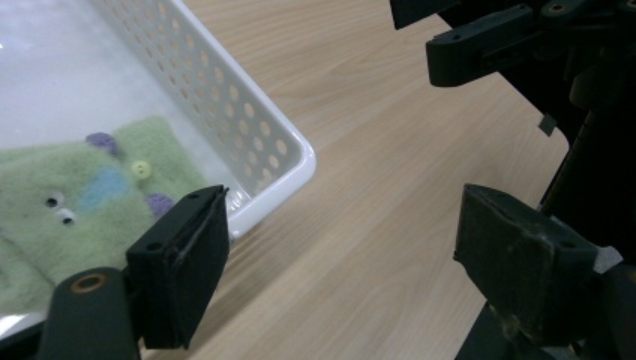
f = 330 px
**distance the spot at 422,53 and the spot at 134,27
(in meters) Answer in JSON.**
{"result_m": 0.336}

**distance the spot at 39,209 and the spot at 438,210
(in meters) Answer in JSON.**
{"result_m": 0.288}

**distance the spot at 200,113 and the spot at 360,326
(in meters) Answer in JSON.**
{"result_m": 0.190}

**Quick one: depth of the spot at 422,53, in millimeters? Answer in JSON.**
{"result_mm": 428}

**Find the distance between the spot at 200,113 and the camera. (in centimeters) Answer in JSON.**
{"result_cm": 23.6}

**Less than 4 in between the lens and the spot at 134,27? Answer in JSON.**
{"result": false}

